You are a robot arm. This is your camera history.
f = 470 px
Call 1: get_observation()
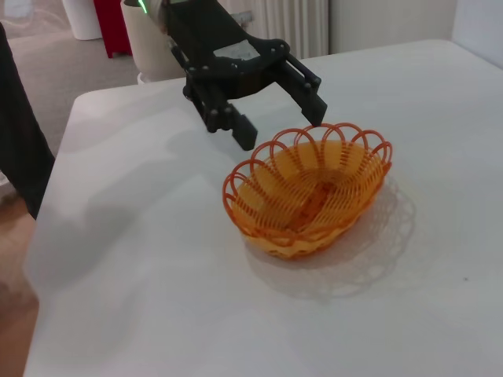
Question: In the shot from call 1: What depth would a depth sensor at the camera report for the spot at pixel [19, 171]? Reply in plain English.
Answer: Roughly 102.4 cm.

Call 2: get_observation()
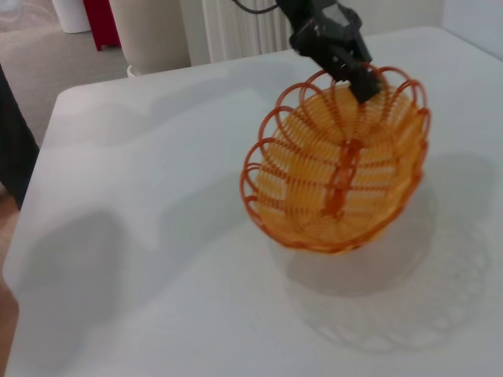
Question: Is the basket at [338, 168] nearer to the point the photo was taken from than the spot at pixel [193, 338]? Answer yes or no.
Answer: No

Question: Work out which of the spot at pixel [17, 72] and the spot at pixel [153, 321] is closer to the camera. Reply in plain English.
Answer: The spot at pixel [153, 321] sits closer.

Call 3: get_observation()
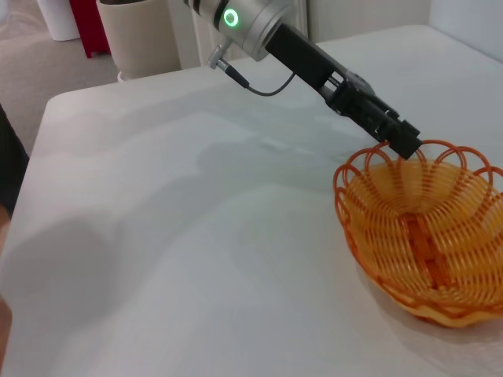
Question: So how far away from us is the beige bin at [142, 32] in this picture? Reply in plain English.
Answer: Close to 164.4 cm.

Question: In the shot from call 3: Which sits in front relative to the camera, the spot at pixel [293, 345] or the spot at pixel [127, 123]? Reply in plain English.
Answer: Pretty sure it's the spot at pixel [293, 345].

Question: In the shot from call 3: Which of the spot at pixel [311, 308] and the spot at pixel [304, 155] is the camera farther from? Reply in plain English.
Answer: The spot at pixel [304, 155], it's more distant.

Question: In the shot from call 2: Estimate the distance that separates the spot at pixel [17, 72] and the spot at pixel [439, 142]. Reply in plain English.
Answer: Straight line: 282.1 cm.

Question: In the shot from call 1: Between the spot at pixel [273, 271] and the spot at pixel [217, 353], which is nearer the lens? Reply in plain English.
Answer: The closer one is the spot at pixel [217, 353].

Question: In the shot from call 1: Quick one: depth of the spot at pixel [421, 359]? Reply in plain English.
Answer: I'd say 29.9 cm.

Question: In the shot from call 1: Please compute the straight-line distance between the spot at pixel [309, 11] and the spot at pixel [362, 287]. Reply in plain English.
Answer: Somewhere around 116.2 cm.

